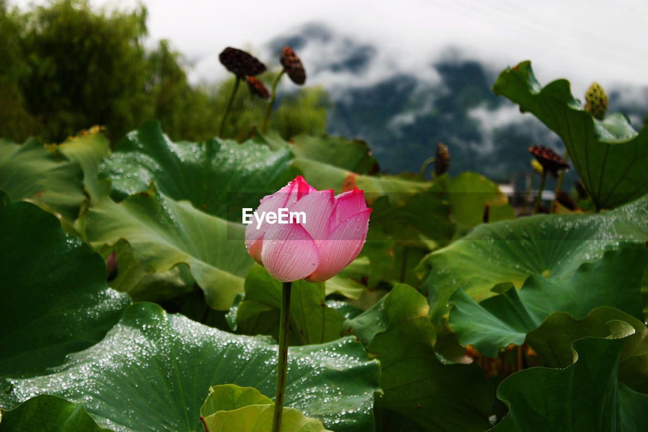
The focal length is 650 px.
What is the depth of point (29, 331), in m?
0.84
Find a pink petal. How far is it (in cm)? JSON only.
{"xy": [341, 246], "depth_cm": 59.2}
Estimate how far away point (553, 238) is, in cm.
113.3
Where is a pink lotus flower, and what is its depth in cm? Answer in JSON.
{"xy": [308, 235], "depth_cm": 58.7}
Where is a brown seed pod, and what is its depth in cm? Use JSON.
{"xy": [241, 62], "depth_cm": 141.6}
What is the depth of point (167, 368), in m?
0.78
